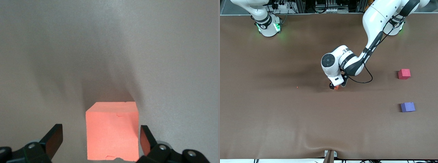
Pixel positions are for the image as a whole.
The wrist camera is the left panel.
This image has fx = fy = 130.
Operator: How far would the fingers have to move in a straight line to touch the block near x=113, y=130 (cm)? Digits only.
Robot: 2.5
